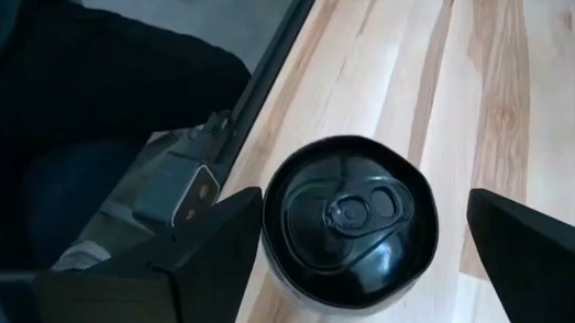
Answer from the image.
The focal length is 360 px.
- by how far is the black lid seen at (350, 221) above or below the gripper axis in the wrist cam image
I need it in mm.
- 5 mm down
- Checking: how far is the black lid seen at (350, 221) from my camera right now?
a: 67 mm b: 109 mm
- b
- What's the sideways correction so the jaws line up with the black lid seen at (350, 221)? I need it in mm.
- 5 mm left
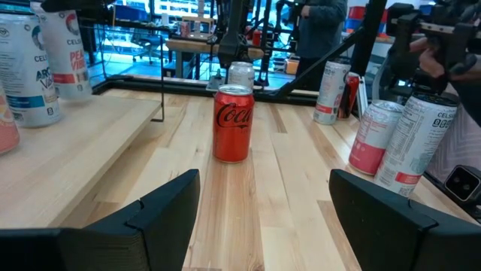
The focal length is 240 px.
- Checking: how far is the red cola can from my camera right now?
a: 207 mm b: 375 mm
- b
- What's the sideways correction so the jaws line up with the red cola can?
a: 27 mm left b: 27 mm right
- a
